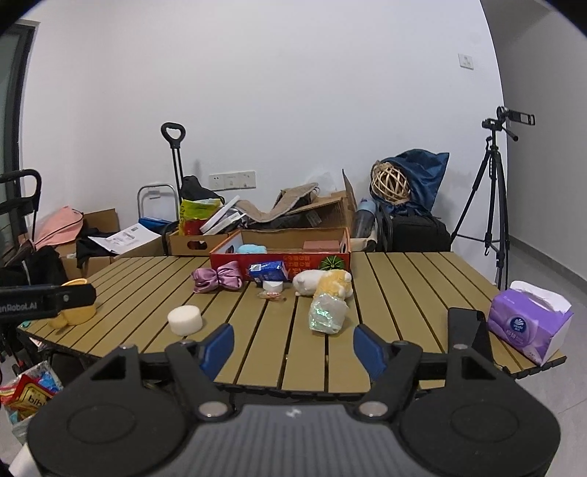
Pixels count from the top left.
Let me know the depth of the black phone located at (465, 323).
0.389 metres
What's the depth of the spot at (312, 44) in this frame?
1.041 metres
Is the spot at (423, 219) farther from the camera than the spot at (326, 328), or is it the other way around?
The spot at (423, 219)
